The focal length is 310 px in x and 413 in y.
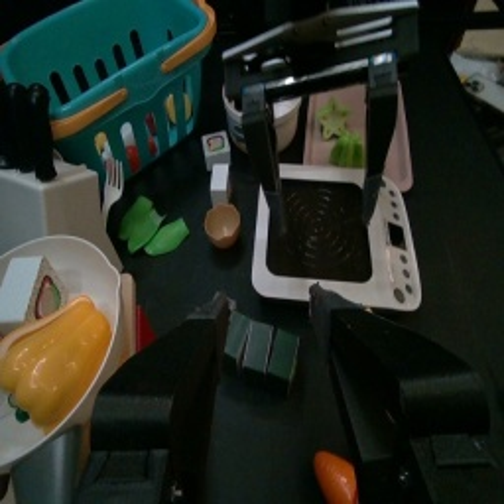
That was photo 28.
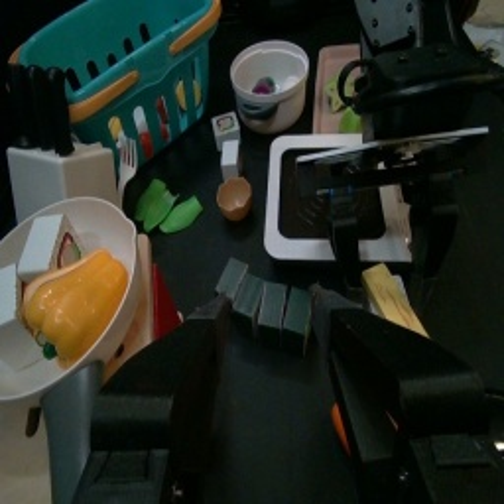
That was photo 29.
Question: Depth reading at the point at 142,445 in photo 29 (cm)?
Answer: Looks like 7.0 cm.

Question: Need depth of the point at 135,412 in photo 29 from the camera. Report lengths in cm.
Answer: About 7.0 cm from the camera.

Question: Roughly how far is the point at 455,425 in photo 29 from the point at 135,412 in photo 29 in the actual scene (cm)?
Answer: Around 7.3 cm.

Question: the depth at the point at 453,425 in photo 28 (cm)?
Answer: Approximately 7.0 cm.

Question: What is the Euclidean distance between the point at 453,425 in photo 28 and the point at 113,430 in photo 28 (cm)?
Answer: 7.8 cm

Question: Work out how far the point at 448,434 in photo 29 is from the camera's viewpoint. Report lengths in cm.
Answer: Somewhere near 7.0 cm.

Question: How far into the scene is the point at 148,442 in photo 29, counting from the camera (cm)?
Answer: Close to 7.0 cm.

